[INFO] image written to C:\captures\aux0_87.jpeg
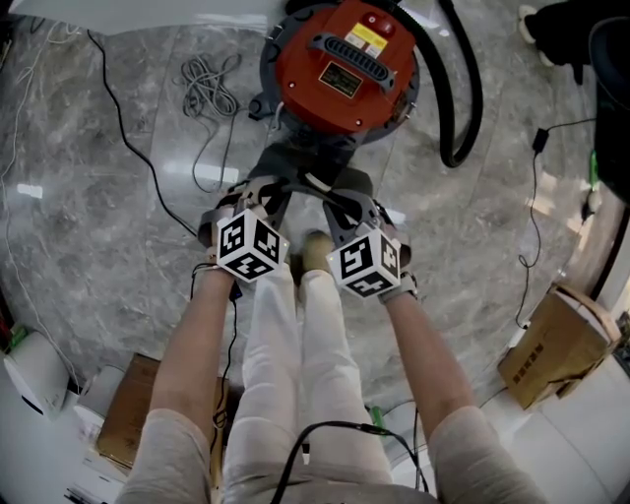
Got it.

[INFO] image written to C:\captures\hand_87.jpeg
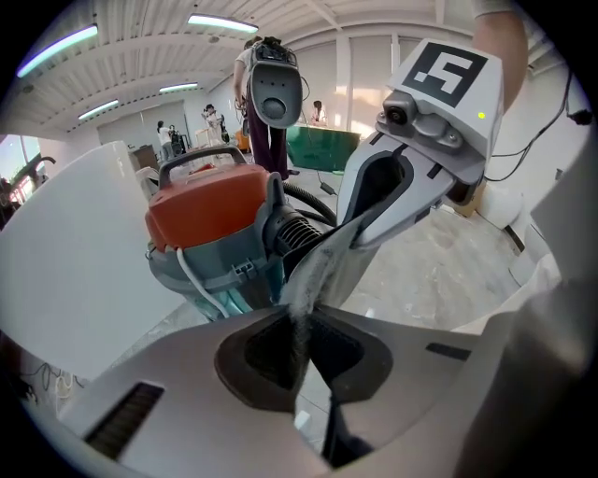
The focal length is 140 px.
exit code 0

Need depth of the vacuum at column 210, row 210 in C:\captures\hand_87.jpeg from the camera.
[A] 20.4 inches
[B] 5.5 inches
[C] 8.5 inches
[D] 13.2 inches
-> [B]
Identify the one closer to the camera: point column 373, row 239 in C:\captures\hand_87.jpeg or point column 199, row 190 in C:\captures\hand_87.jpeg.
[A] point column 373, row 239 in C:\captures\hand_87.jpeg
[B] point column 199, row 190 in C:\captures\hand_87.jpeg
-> [A]
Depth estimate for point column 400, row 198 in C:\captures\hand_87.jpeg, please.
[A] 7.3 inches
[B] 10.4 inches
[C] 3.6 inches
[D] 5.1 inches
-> [C]
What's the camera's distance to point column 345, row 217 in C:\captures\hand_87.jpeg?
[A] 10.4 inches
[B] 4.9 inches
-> [B]
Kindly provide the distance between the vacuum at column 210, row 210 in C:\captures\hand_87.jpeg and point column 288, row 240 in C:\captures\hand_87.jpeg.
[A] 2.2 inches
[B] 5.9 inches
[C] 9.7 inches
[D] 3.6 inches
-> [D]
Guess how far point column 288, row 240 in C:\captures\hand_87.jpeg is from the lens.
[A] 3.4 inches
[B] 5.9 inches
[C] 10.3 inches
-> [B]
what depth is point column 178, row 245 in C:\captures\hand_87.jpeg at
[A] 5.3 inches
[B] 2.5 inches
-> [A]
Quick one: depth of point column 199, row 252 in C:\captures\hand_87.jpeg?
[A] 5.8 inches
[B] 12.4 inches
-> [A]
